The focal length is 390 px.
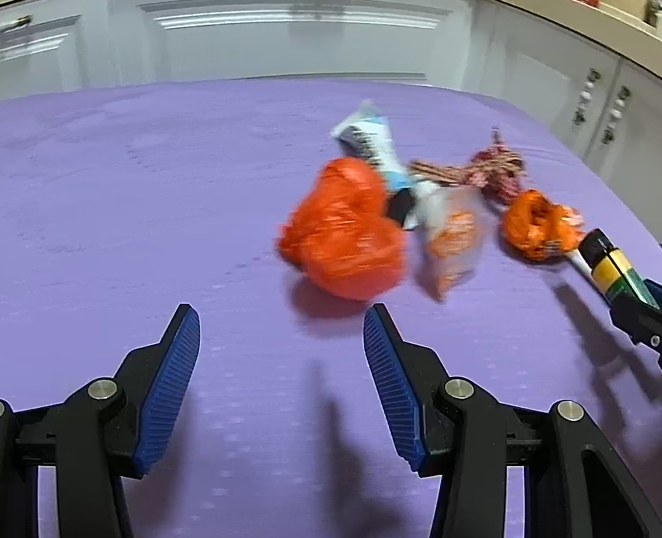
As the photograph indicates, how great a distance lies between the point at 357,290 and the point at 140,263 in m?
0.120

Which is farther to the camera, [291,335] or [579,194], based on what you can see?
[579,194]

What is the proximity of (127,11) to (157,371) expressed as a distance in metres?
0.680

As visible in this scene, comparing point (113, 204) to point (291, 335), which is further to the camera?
point (113, 204)

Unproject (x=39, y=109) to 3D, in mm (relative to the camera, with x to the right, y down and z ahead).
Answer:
(-322, -169, 320)

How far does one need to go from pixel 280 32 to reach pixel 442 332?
0.665m

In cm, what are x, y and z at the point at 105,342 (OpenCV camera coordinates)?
(-10.5, 3.8, 16.3)

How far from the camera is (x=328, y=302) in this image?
0.201m

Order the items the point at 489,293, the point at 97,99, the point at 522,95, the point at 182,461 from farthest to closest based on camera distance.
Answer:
the point at 522,95 > the point at 97,99 > the point at 489,293 > the point at 182,461

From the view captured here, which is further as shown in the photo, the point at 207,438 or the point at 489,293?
the point at 489,293

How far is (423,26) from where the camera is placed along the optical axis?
74.7 centimetres

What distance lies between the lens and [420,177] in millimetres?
267

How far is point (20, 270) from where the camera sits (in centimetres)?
17.9

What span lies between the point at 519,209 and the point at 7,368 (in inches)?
12.01

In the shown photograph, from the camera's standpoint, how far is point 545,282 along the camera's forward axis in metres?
0.230

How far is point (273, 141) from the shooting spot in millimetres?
307

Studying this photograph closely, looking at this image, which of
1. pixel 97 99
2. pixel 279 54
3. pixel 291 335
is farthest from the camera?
pixel 279 54

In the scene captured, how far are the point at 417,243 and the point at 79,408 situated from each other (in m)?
0.209

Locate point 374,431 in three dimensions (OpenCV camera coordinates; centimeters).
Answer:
(2.0, 6.9, 15.6)

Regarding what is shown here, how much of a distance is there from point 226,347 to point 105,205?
0.455 ft

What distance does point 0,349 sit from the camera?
0.144 metres

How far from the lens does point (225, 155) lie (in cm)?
28.5

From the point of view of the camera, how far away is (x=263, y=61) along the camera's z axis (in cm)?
66.9
